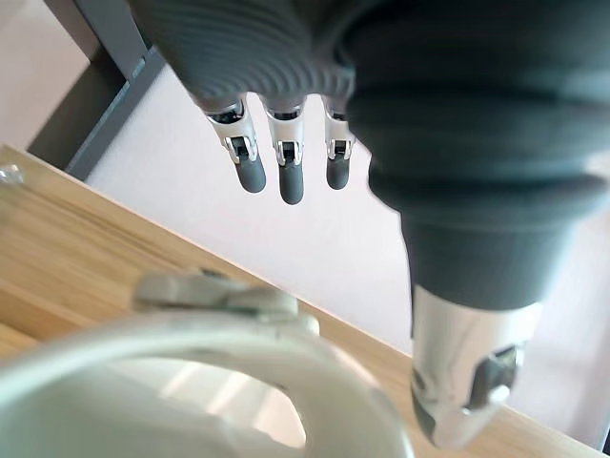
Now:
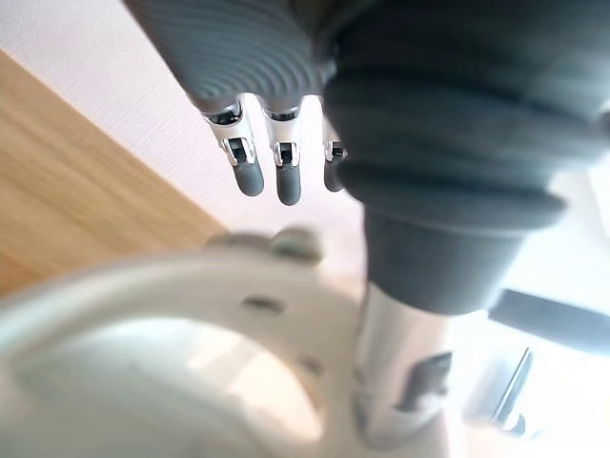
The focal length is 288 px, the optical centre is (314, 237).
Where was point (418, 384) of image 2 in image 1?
on the gripper
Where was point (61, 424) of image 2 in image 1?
out of view
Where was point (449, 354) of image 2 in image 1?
on the gripper
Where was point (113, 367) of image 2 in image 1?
out of view
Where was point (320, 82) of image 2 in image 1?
on the gripper
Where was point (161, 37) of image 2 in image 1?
on the gripper
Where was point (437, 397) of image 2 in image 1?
on the gripper
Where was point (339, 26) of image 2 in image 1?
on the gripper
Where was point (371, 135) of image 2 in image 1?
on the gripper
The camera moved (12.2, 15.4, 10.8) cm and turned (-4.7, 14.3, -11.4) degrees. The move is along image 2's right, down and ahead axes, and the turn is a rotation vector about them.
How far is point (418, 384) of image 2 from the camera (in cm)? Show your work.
Match in image 1: it moves with the camera, so can't triangulate
Depth by eye ~ 6.8 cm
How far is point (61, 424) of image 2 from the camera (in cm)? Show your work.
Match in image 1: out of view, so can't triangulate
Depth by eye ~ 11.1 cm
